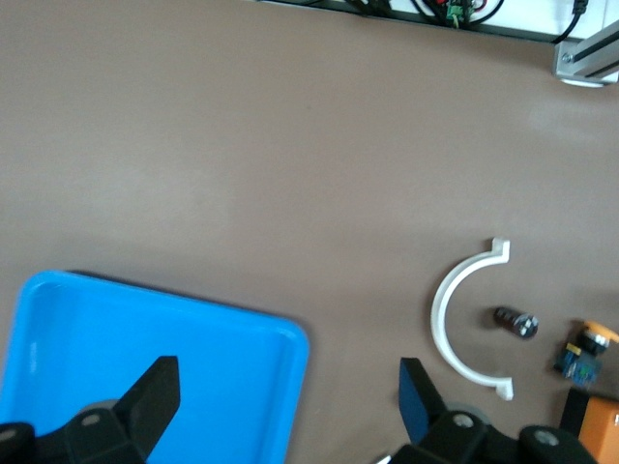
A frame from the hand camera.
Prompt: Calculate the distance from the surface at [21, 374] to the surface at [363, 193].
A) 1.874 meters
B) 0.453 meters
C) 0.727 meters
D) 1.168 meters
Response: B

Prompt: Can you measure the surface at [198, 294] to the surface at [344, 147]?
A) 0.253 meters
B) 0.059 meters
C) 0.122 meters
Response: A

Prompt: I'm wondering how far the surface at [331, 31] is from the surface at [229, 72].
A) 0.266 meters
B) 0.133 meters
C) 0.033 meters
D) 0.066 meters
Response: B

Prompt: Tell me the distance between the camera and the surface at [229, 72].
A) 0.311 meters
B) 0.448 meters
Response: B

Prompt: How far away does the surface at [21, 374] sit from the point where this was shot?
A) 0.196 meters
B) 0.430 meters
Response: B

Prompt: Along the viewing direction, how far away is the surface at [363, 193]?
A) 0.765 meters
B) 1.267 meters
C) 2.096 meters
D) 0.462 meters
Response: D

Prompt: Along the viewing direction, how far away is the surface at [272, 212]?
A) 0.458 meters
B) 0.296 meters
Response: A

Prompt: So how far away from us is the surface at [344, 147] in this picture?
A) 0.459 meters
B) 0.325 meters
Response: A

